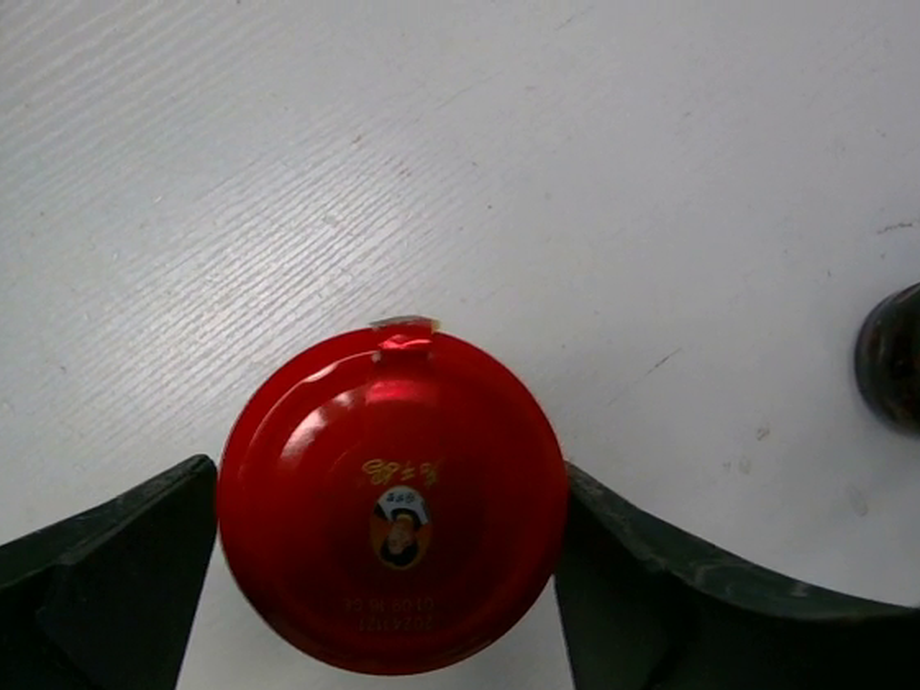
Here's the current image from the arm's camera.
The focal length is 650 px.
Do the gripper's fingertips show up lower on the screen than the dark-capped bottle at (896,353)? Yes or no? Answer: yes
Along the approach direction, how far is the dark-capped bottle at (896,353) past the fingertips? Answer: around 0.089 m
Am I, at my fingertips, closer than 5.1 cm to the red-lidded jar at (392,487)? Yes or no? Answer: yes
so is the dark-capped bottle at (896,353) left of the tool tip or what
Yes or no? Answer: no
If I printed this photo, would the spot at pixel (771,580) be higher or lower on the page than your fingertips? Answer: lower
